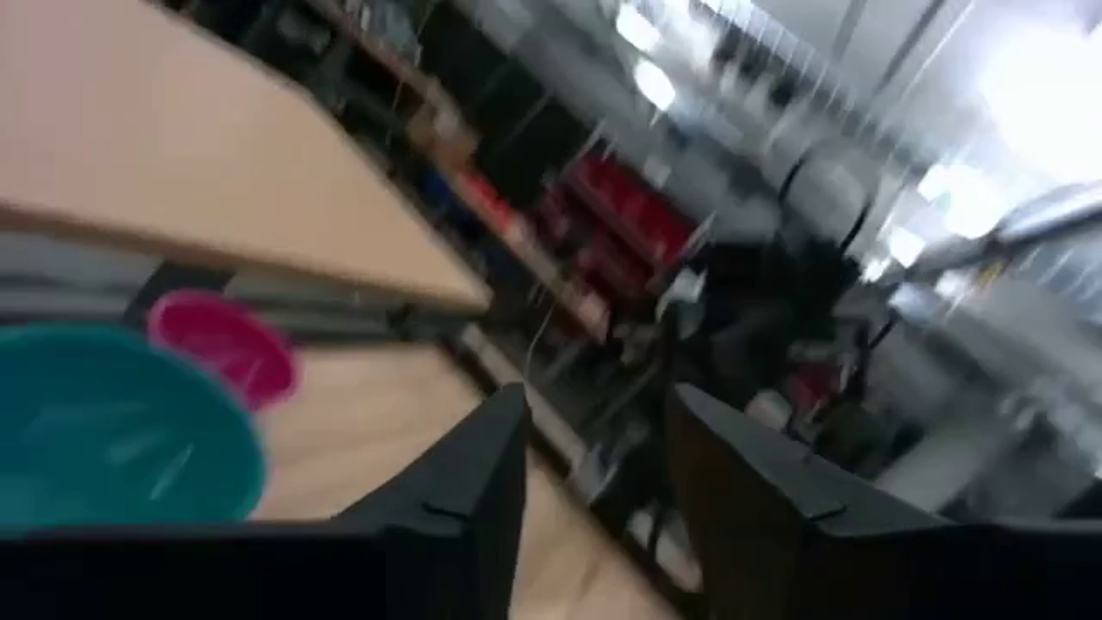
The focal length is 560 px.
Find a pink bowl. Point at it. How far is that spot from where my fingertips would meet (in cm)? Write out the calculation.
Where the fingertips would meet: at (607, 412), depth ≈ 11.0 cm
Pink bowl: at (200, 326), depth ≈ 44.7 cm
Ahead = object depth - fingertip depth = 44.7 - 11.0 = 33.7 cm
Right of the fingertips ≈ -29.7 cm
Down from the fingertips ≈ -1.0 cm
Total distance = √(ahead² + right² + down²) = √(33.7² + (-29.7)² + (-1.0)²) = 44.9 cm
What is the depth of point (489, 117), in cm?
456.1
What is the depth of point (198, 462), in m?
0.350
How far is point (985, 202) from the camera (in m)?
3.251
